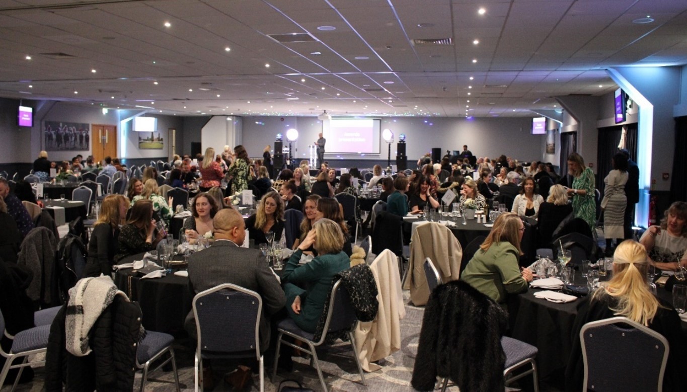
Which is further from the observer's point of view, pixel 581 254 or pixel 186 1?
pixel 186 1

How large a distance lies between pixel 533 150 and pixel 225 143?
54.0 feet

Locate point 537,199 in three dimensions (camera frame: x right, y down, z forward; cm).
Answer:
(263, 5, 775)

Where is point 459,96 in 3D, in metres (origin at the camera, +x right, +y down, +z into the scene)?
(3.48, -3.00, 17.17)

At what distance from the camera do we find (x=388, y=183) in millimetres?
8953

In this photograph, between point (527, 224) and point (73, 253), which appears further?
point (527, 224)

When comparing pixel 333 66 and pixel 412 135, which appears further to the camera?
pixel 412 135

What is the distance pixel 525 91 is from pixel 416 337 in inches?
462

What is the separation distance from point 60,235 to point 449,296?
30.8 feet

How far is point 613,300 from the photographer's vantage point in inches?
115

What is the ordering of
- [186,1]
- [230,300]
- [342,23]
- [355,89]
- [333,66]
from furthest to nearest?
[355,89]
[333,66]
[342,23]
[186,1]
[230,300]

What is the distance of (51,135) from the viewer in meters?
22.1

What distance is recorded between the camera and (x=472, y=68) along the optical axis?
35.8ft

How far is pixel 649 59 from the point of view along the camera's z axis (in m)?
9.16

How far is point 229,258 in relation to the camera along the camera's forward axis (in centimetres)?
343

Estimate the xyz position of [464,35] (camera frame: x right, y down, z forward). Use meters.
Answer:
(1.61, -2.14, 7.60)

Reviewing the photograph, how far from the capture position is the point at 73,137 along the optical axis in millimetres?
23391

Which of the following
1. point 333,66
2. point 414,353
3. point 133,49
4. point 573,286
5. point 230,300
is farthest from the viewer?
point 333,66

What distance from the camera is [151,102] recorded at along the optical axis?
21266mm

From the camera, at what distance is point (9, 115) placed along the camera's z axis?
66.5ft

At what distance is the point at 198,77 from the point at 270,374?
32.6ft

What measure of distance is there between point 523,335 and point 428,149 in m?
27.8

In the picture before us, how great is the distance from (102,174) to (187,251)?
36.9 feet
